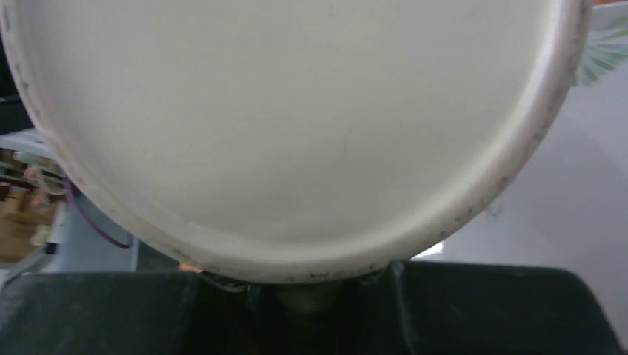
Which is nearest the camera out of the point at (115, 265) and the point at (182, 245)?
The point at (182, 245)
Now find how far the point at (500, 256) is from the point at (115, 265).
Approximately 61.6 centimetres
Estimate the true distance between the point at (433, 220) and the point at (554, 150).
Approximately 23.9 centimetres
